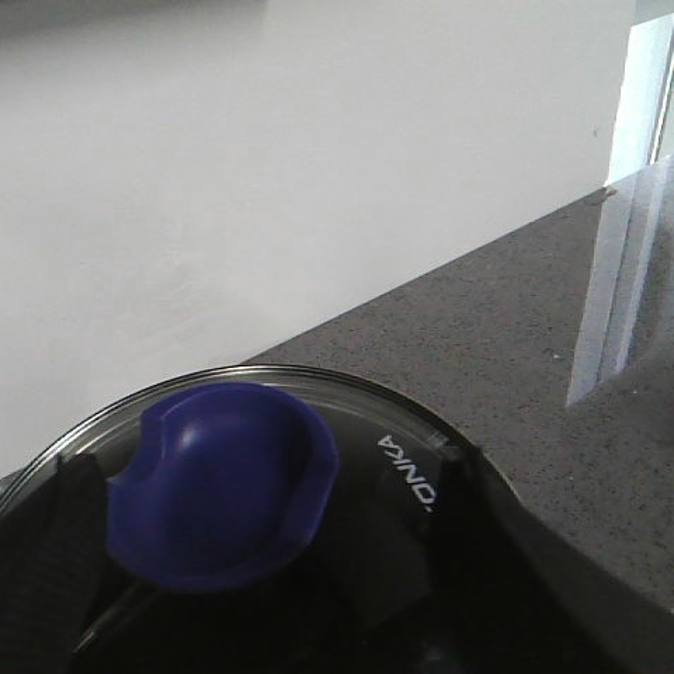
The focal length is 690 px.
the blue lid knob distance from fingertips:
5.6 cm
